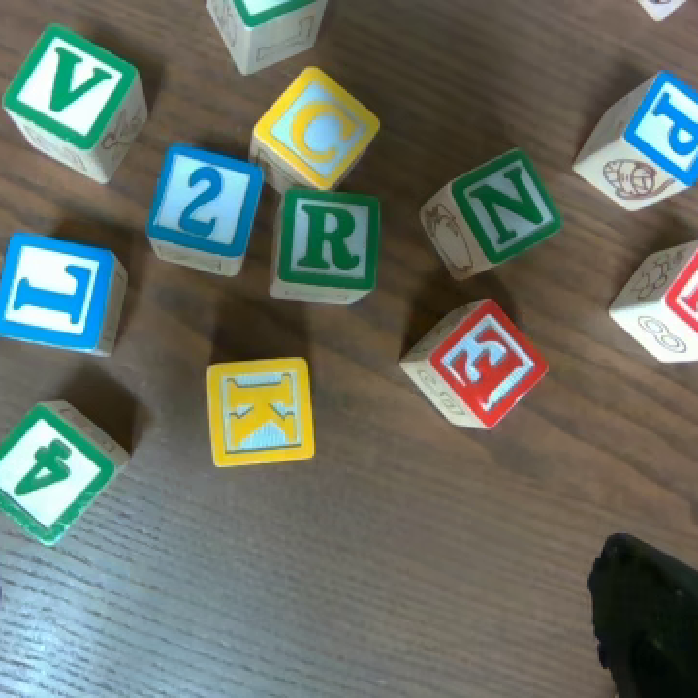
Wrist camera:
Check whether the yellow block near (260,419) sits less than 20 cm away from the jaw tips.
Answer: Yes.
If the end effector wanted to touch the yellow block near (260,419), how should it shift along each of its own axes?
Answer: 0.8 cm to the left, 2.8 cm down, 8.6 cm forward.
